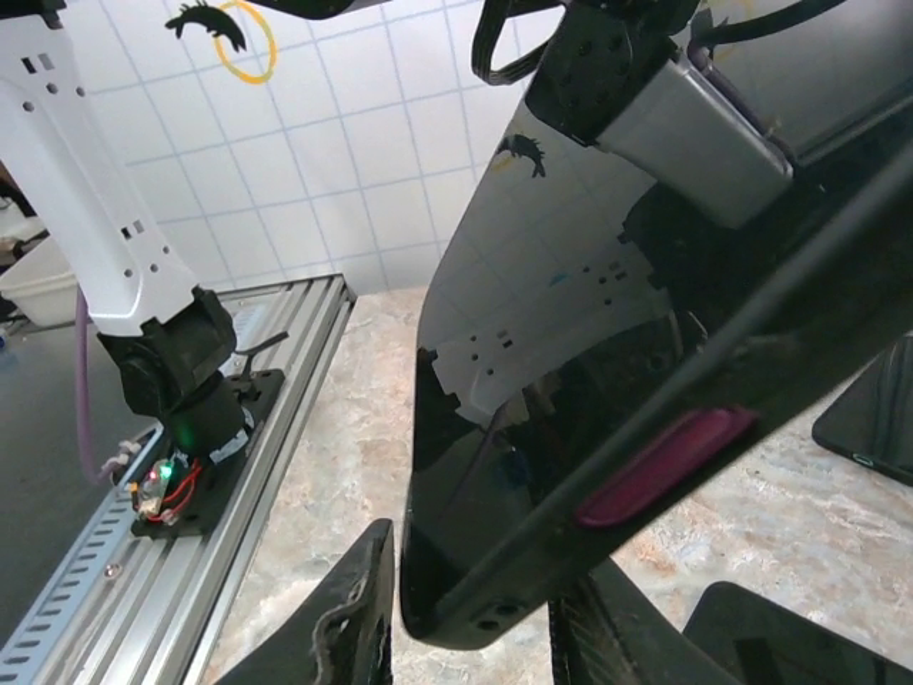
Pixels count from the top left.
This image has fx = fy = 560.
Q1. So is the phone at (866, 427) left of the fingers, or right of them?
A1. Right.

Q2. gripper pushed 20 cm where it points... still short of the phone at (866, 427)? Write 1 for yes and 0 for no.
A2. 1

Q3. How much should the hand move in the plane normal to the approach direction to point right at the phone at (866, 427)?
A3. Right by 27.3 cm / down by 14.5 cm.

